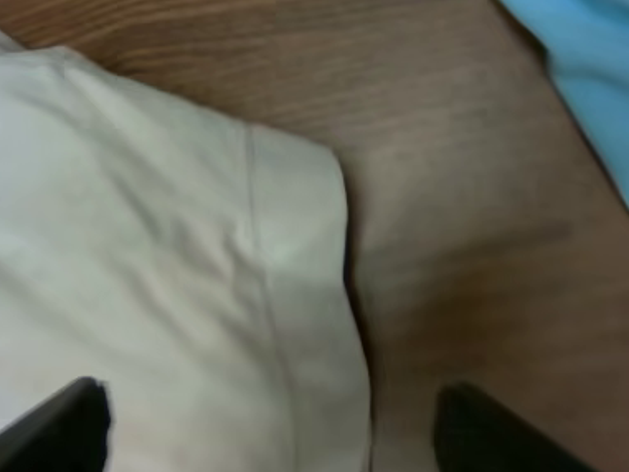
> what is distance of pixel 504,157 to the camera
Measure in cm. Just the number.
18.2
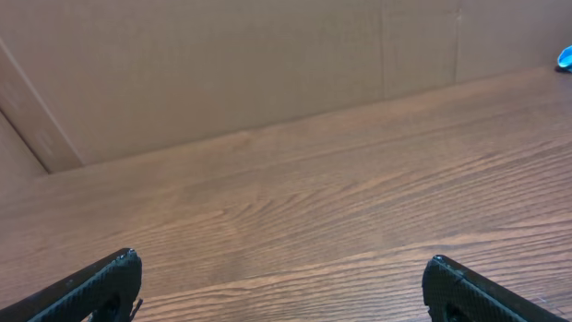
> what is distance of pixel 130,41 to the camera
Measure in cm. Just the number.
52.1
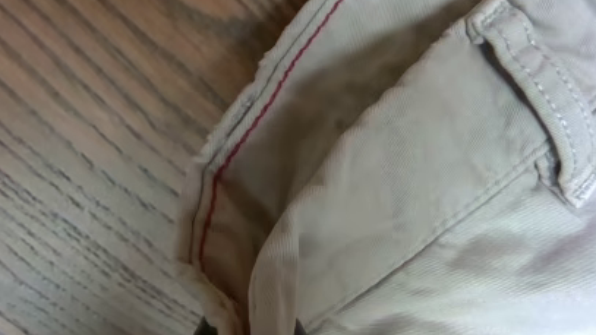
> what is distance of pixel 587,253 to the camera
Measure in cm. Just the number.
15.4
